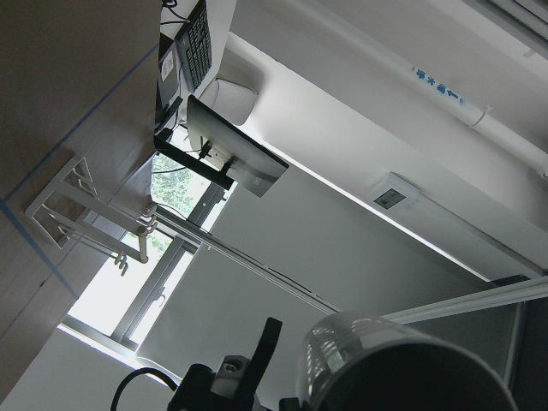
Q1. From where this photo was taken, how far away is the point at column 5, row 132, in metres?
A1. 0.480

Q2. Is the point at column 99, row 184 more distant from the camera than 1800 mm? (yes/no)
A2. no

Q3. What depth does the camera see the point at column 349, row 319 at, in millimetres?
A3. 207

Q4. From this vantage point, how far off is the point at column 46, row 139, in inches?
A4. 22.7

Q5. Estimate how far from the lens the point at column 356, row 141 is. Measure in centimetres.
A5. 254.4

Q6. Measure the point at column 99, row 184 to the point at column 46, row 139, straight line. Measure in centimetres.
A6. 31.3

